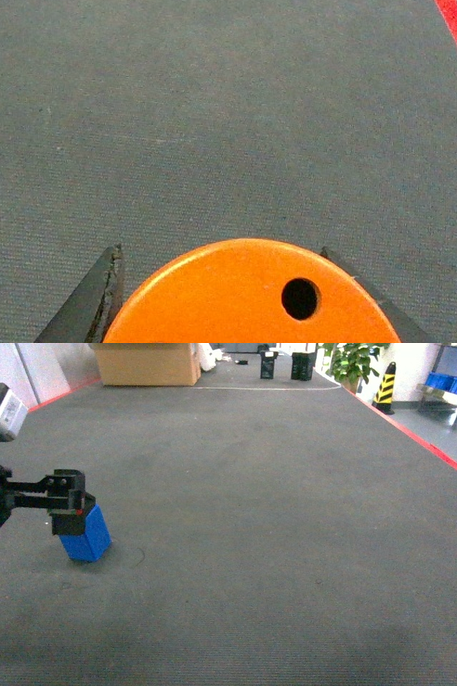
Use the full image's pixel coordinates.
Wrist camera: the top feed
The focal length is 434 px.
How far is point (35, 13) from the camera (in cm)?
38.3
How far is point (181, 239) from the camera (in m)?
0.265
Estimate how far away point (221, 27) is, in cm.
39.7
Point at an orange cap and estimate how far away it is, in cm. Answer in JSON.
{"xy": [251, 323], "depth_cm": 6.4}
